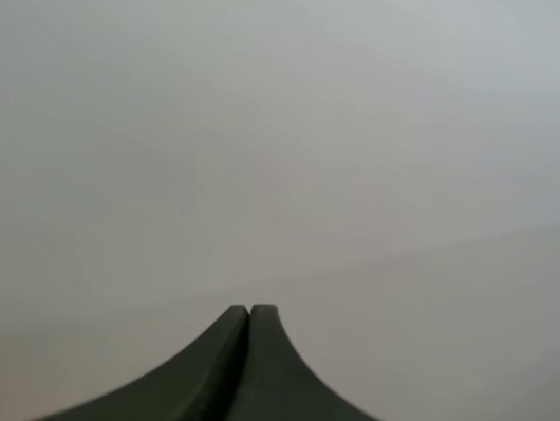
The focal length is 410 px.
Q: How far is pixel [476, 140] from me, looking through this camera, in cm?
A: 32.5 centimeters.
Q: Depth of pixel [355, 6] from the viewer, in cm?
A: Approximately 30.1 centimeters.
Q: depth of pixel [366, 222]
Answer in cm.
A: About 35.7 centimeters from the camera.
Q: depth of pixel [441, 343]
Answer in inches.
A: It's about 15.6 inches away.
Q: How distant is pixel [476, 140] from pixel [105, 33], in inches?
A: About 12.1 inches apart.
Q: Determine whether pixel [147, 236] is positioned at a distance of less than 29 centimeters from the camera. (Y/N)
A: N.
